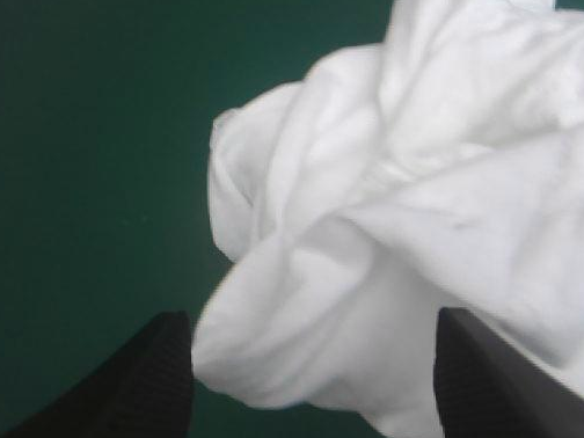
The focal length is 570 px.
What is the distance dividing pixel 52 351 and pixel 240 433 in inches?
4.90

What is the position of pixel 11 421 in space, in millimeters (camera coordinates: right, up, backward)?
(-154, -111, -324)

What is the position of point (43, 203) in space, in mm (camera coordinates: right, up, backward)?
(-142, 9, -331)

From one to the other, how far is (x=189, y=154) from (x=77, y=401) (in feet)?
0.690

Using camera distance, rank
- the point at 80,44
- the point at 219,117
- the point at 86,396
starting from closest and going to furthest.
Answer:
the point at 86,396 → the point at 219,117 → the point at 80,44

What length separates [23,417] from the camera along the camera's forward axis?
1.048 feet

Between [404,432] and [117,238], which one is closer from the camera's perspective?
[404,432]

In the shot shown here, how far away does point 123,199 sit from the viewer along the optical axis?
304 millimetres

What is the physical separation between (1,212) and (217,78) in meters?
0.164

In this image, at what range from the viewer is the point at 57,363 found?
1.026 feet

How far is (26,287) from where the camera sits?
13.00 inches

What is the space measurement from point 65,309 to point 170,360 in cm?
23.1

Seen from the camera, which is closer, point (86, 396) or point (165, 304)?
point (86, 396)

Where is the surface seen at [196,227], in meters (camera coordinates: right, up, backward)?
(-0.047, -0.004, -0.280)

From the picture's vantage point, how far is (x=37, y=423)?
8.1 centimetres

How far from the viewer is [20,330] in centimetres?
32.8

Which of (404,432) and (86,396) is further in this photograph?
(404,432)

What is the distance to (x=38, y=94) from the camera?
344mm

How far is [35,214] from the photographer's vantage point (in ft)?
1.094

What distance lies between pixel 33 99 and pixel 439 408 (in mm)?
314

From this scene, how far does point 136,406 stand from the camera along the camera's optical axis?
9.0 centimetres

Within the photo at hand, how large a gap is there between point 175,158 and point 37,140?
0.104 m

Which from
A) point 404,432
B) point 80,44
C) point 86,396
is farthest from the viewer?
point 80,44
